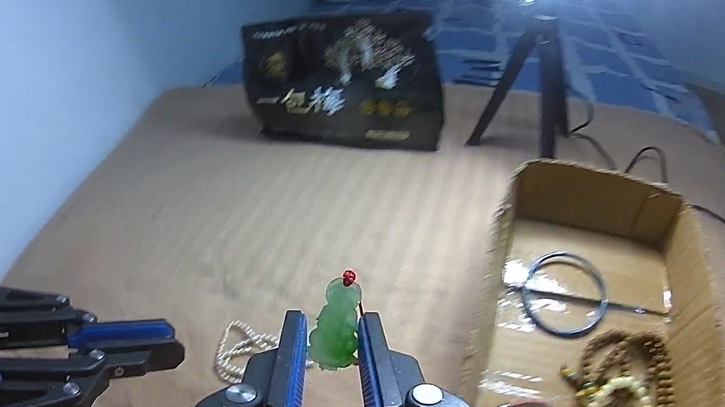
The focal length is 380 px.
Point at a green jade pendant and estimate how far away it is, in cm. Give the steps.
Position in the image: (334, 337)
Opposite edges: (316, 318), (357, 321)
Apparent span = √((357 − 316)² + (321 − 318)²) = 41 px
Real span ≈ 1.4 cm
Depth = focal length × real span ÷ apparent span = 380 × 1.4 ÷ 41 = 13.0 cm
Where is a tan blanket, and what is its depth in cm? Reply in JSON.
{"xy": [204, 224], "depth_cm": 39.8}
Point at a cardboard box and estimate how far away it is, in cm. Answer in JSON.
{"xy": [634, 229], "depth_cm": 25.2}
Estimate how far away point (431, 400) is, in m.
0.08
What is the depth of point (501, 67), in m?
0.54
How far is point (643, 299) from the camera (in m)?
0.22
